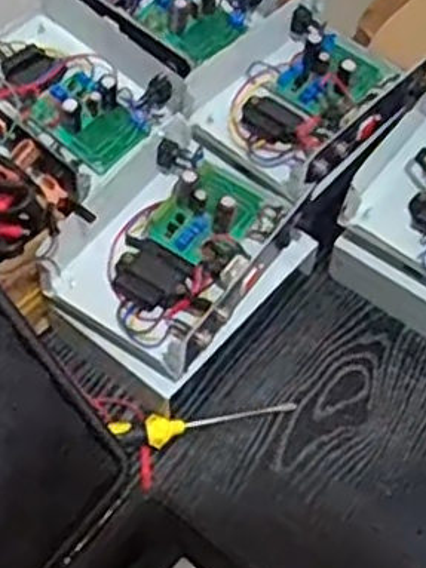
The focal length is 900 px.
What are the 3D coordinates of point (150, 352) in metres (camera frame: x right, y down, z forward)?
(-0.050, 0.054, 0.721)

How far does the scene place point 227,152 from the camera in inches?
33.47

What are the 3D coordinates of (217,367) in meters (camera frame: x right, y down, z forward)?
(0.004, 0.073, 0.807)

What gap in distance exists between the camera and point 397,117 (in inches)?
34.69

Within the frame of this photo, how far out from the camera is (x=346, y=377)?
32.26 inches

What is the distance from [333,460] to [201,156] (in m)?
0.29

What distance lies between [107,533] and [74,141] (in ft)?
1.26

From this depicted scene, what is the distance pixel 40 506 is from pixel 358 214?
36.9 centimetres

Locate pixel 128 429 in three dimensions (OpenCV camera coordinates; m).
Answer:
(-0.071, 0.121, 0.758)

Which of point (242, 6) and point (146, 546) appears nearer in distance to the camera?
point (146, 546)

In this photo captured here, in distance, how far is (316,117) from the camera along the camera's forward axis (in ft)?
2.81

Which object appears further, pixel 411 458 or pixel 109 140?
pixel 109 140

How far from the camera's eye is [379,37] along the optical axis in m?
1.33

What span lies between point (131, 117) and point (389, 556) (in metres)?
0.45

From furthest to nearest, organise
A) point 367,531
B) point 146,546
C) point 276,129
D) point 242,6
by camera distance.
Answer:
point 242,6 > point 276,129 > point 367,531 > point 146,546

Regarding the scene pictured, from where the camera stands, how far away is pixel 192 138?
2.808 ft

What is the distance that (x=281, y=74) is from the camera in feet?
2.92

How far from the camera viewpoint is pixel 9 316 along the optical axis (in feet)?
1.93

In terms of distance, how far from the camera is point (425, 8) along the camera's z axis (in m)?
1.25

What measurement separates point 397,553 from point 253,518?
4.52 inches

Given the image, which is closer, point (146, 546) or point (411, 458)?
point (146, 546)

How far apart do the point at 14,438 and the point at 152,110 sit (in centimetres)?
39.4

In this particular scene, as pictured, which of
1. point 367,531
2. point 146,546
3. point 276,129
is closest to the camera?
point 146,546
